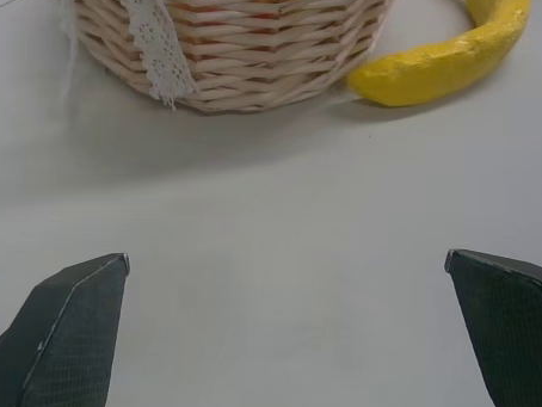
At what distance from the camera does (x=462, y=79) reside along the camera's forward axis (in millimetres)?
279

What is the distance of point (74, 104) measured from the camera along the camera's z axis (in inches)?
10.26

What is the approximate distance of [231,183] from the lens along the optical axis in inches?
9.28

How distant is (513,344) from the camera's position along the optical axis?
0.08 meters

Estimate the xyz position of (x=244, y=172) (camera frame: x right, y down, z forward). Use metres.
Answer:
(-0.014, -0.015, 0.240)

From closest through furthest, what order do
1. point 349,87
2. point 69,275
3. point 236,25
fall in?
point 69,275 → point 236,25 → point 349,87

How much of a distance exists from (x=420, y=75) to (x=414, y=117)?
2.2 centimetres

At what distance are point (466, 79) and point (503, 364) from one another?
0.23 meters

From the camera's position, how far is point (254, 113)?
10.36 inches

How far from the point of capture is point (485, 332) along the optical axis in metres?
0.09

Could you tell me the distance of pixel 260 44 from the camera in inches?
8.94

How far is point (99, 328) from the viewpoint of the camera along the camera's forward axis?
80 mm

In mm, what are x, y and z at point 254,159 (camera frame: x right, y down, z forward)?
(-9, -23, 246)

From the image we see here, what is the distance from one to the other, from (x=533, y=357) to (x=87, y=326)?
71mm

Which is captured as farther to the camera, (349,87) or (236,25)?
(349,87)

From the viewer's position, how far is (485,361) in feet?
0.29

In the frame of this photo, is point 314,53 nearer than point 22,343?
No

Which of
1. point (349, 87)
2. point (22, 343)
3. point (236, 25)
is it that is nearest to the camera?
point (22, 343)

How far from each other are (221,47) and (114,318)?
0.17 meters

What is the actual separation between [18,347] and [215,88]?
0.20 metres

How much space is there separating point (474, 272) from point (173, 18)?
0.17 m

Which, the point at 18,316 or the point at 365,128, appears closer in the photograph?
the point at 18,316

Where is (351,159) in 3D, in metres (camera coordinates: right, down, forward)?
(0.041, -0.023, 0.251)
